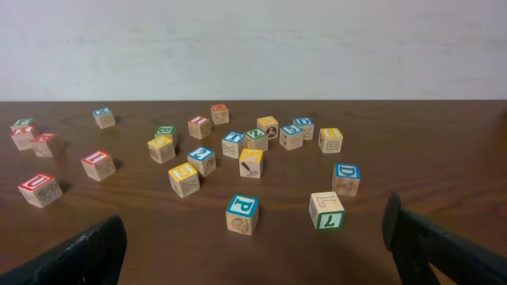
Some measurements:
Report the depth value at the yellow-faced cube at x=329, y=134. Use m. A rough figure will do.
0.42 m.
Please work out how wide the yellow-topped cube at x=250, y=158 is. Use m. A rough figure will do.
0.03 m.
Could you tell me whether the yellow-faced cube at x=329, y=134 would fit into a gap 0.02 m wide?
Nope.
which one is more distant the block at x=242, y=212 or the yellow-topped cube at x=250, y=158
The yellow-topped cube.
